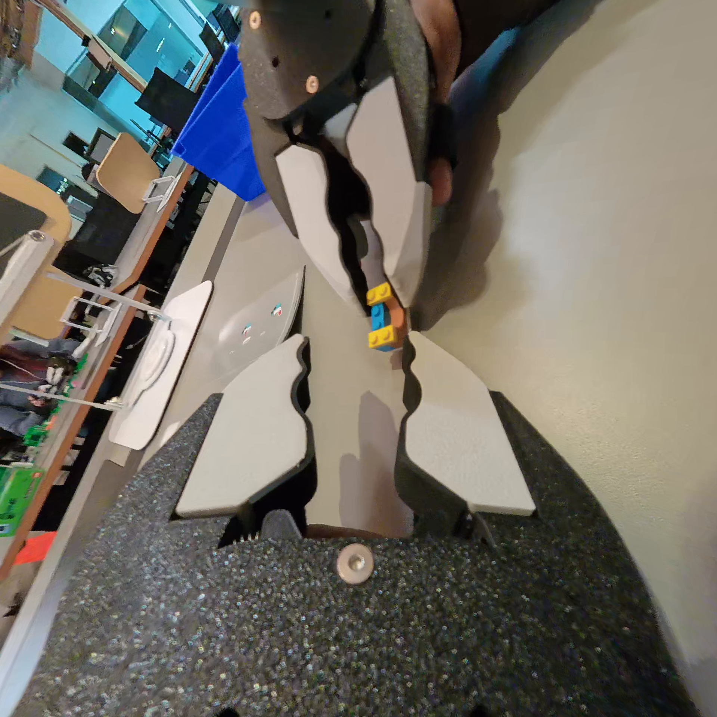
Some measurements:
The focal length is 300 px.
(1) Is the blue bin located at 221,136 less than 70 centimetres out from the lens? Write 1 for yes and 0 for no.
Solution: 1
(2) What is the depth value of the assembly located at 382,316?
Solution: 15.5 centimetres.
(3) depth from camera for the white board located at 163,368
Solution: 38.3 centimetres.
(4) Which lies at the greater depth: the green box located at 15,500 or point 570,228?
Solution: The green box located at 15,500.
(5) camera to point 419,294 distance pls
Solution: 17.7 centimetres.
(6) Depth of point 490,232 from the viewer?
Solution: 16.3 centimetres.
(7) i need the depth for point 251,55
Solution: 14.1 centimetres.
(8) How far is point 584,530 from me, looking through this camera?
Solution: 5.8 centimetres.
